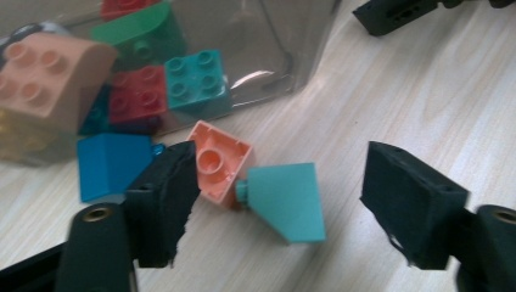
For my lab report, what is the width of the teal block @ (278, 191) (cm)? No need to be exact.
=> 3 centimetres
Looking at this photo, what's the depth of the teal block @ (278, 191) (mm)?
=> 109 millimetres
